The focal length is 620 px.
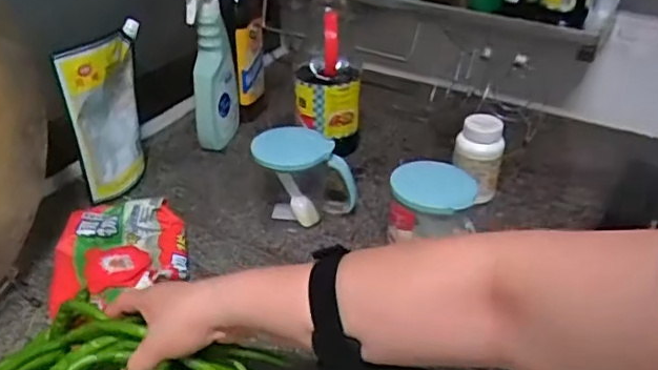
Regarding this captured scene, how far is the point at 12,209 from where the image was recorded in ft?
2.09

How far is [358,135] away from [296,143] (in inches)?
8.58

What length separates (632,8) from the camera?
90.7cm

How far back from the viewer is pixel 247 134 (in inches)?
39.24

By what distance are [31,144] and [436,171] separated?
0.45 metres

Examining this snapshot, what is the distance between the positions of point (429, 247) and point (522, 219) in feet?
1.64

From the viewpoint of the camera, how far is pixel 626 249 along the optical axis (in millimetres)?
326

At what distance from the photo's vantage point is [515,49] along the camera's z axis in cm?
96.4

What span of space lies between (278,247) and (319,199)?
3.63 inches

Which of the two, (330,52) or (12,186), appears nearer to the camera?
(12,186)

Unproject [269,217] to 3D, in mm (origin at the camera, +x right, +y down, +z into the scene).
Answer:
(-78, 42, 811)

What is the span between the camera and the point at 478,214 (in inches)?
32.91

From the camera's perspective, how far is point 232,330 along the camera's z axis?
1.506 feet

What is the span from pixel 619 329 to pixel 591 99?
2.554 ft

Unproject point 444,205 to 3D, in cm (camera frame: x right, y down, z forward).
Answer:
(12.2, 2.2, 66.7)

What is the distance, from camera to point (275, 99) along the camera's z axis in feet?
3.59

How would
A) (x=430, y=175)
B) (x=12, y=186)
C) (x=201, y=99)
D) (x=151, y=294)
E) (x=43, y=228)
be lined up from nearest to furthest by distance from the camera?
1. (x=151, y=294)
2. (x=12, y=186)
3. (x=430, y=175)
4. (x=43, y=228)
5. (x=201, y=99)

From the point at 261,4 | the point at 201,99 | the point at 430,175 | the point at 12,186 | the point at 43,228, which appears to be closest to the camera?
the point at 12,186

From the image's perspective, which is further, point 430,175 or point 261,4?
point 261,4

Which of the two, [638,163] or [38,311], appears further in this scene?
[638,163]

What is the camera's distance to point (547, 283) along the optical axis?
342 millimetres

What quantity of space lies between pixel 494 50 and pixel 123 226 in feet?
1.97

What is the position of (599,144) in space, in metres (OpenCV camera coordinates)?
(0.419, -0.062, 0.989)
